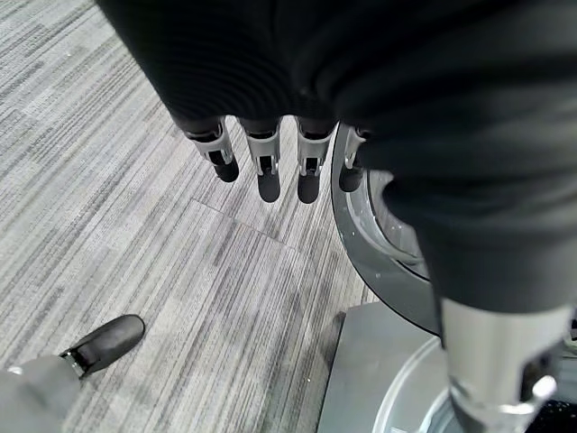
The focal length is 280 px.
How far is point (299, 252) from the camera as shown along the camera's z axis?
680 millimetres

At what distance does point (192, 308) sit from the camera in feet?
1.783

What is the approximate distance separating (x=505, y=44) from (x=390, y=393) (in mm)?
468

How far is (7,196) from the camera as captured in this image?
0.479 m

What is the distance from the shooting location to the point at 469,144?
0.046 meters

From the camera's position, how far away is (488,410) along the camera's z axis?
0.085m

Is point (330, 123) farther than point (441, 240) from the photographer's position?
Yes

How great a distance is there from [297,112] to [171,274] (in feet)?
1.748

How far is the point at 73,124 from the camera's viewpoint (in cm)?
55.3

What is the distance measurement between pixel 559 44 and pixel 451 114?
15 millimetres

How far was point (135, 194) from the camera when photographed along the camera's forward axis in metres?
0.564

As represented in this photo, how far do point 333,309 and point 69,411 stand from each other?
1.677 ft

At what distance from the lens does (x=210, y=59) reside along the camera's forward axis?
63 mm

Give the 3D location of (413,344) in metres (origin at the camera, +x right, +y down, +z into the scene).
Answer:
(0.178, 0.166, 0.423)

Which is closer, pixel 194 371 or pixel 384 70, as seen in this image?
pixel 384 70

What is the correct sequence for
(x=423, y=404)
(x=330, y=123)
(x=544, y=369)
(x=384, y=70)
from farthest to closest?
(x=423, y=404), (x=330, y=123), (x=544, y=369), (x=384, y=70)

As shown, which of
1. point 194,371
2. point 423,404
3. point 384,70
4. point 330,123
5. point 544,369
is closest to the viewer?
point 384,70

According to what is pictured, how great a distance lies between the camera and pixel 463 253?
61 mm

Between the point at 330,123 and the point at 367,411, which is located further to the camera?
the point at 367,411

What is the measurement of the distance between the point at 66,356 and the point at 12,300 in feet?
0.414

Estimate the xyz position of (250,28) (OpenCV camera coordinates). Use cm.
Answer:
(-0.9, -3.9, 5.4)

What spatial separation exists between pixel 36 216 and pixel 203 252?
0.284 m

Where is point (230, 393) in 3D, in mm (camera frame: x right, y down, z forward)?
(-120, 300, 529)
